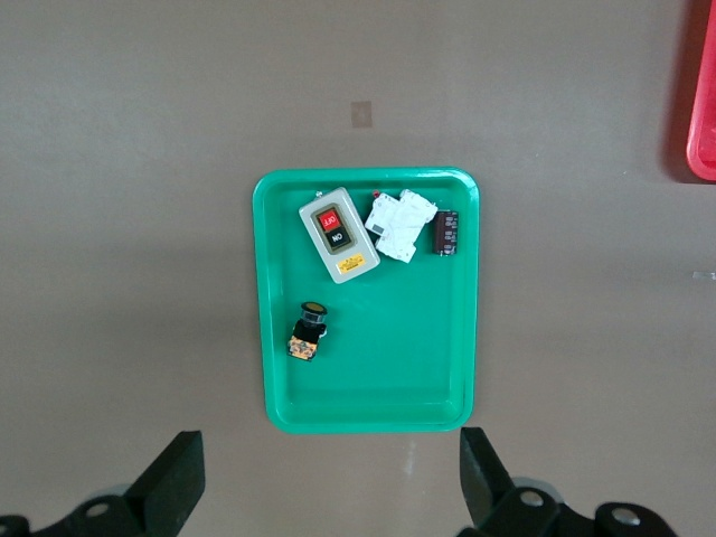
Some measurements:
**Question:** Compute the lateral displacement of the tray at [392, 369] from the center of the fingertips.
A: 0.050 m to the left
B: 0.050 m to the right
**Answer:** B

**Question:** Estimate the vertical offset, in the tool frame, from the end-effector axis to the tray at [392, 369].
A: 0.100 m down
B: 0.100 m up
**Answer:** A

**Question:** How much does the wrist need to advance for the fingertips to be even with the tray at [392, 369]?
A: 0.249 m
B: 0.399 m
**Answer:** B

